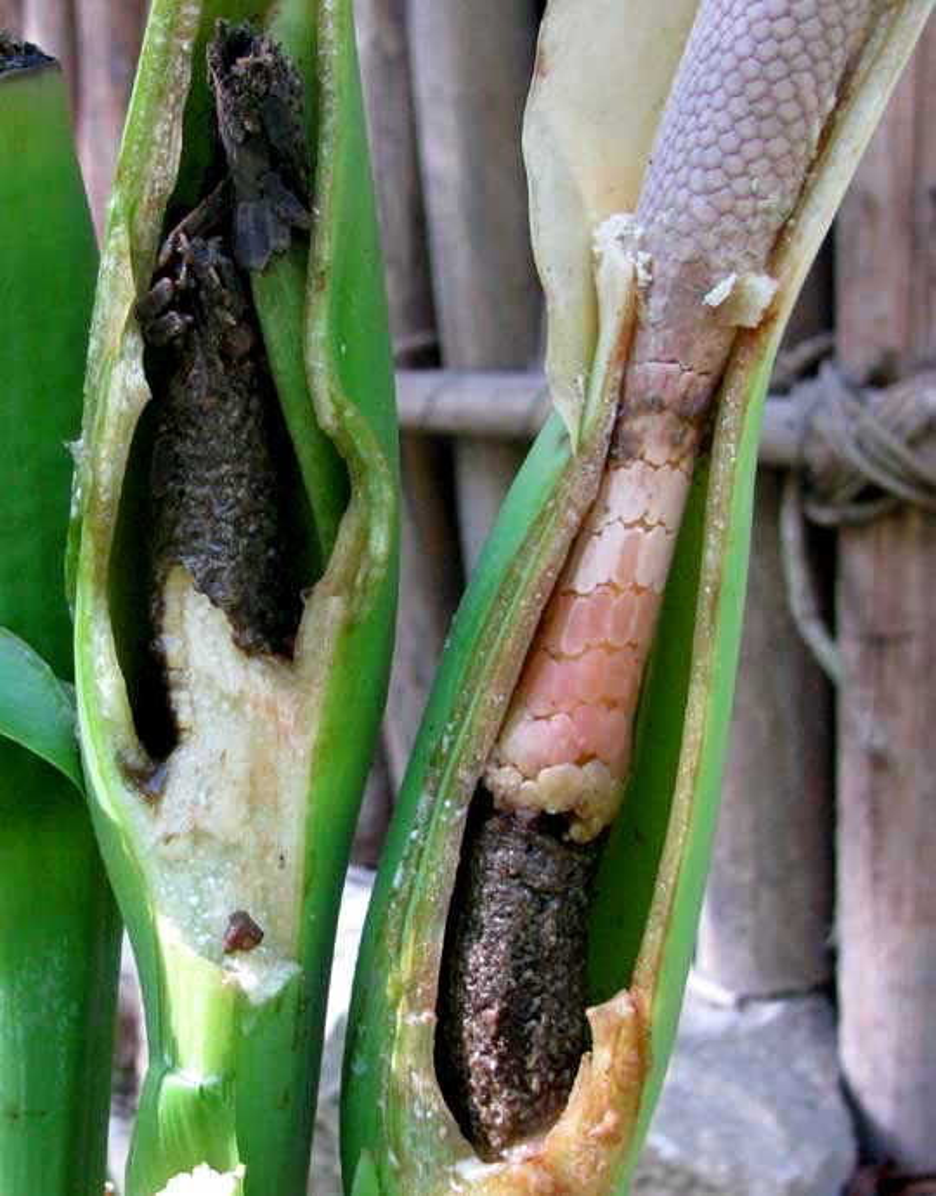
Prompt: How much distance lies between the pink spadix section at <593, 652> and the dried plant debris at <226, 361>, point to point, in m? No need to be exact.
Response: The straight-line distance between the pink spadix section at <593, 652> and the dried plant debris at <226, 361> is 0.05 meters.

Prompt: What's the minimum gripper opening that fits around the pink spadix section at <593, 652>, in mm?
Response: The pink spadix section at <593, 652> measures 13 millimeters across.

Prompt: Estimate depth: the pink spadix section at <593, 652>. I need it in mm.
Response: The camera is separated from the pink spadix section at <593, 652> by 297 millimeters.

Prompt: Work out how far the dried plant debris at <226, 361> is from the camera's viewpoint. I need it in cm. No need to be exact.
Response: The z-distance from the camera to the dried plant debris at <226, 361> is 30 centimeters.

